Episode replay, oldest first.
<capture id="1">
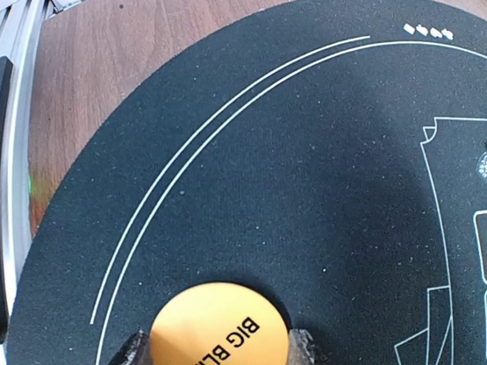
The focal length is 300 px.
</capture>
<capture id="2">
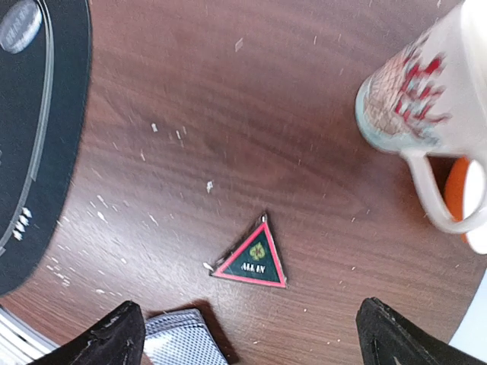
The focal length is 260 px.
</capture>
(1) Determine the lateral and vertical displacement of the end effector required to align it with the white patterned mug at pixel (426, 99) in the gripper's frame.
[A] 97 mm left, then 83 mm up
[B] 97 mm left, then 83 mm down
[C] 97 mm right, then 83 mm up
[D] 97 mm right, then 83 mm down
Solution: C
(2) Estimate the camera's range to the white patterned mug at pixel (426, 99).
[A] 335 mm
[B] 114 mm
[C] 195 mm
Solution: B
